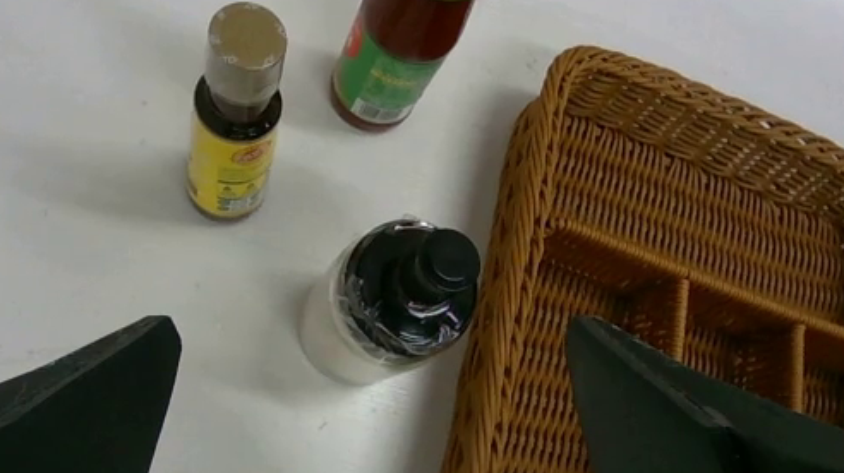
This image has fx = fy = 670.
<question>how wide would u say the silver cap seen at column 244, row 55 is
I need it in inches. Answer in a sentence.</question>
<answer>A grasp on the silver cap seen at column 244, row 55 requires a jaw opening of about 1.0 in.</answer>
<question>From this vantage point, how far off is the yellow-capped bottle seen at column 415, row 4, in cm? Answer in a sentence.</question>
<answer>The yellow-capped bottle seen at column 415, row 4 sits 30.4 cm from the camera.</answer>
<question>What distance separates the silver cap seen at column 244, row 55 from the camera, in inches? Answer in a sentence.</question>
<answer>The silver cap seen at column 244, row 55 has a depth from the camera of 9.2 in.</answer>
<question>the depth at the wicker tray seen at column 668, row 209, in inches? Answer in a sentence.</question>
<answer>From the viewpoint of this photo, the wicker tray seen at column 668, row 209 is 17.6 in away.</answer>
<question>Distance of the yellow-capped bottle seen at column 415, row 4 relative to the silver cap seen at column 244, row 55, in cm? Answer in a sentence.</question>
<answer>The direct distance between the silver cap seen at column 244, row 55 and the yellow-capped bottle seen at column 415, row 4 works out to 10.5 cm.</answer>
